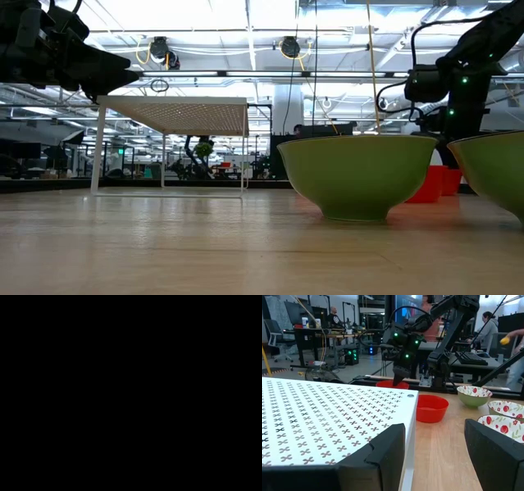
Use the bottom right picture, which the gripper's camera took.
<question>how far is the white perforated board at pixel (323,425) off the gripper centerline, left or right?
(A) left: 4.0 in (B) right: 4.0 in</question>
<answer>A</answer>
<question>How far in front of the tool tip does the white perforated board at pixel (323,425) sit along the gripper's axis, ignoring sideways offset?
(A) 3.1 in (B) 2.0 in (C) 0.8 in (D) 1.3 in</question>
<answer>B</answer>
